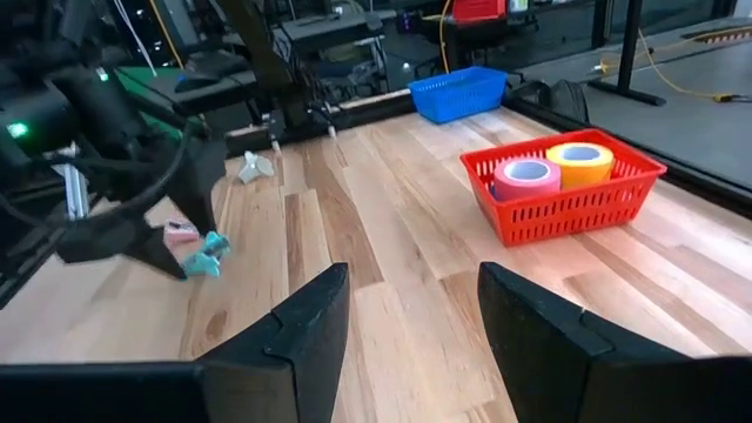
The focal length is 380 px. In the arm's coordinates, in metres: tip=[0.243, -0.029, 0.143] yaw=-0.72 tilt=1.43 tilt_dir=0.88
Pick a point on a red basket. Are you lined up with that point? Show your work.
Red basket: at (599, 206)
Where the gripper would land, going straight down: below the image
Error right in the image ≈ 0.164 m
Error up in the image ≈ 0.214 m
Image right, in the arm's axes = (cos(yaw), sin(yaw)) = (cos(-0.72), sin(-0.72)) = (0.752, -0.659)
Image up, in the arm's axes = (-sin(yaw), cos(yaw)) = (0.659, 0.752)
Move = error right * image right + error up * image up = 0.164 * (0.752, -0.659) + 0.214 * (0.659, 0.752) = (0.264, 0.053) m
New position = tip + move = (0.243, -0.029) + (0.264, 0.053) = (0.507, 0.024) m
Length of the move = sqrt(0.264^2 + 0.053^2) = 0.269 m
Lined up (within 0.02 m)? 0.269 >= 0.02, so no
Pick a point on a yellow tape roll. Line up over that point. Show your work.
Yellow tape roll: at (583, 159)
Where the gripper would land, going straight down: below the image
Error right in the image ≈ 0.171 m
Error up in the image ≈ 0.267 m
Image right, in the arm's axes = (cos(yaw), sin(yaw)) = (cos(-0.72), sin(-0.72)) = (0.752, -0.659)
Image up, in the arm's axes = (-sin(yaw), cos(yaw)) = (0.659, 0.752)
Move = error right * image right + error up * image up = 0.171 * (0.752, -0.659) + 0.267 * (0.659, 0.752) = (0.305, 0.088) m
New position = tip + move = (0.243, -0.029) + (0.305, 0.088) = (0.548, 0.059) m
Length of the move = sqrt(0.305^2 + 0.088^2) = 0.317 m
Lined up before moving (within 0.02 m)? 0.317 >= 0.02, so no
